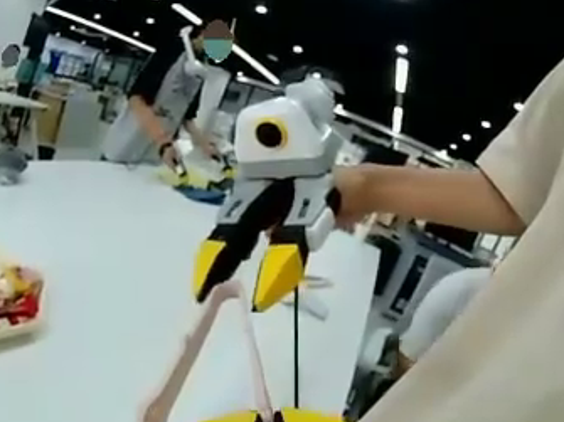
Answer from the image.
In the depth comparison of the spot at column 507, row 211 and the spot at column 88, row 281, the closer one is the spot at column 507, row 211.
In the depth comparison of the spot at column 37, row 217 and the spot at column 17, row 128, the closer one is the spot at column 37, row 217.
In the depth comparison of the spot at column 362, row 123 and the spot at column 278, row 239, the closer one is the spot at column 278, row 239.
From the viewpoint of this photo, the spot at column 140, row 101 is 1.366 m away.
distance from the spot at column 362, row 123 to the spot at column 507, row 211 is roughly 5.397 m
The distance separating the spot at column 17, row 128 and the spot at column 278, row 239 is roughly 3.853 m.
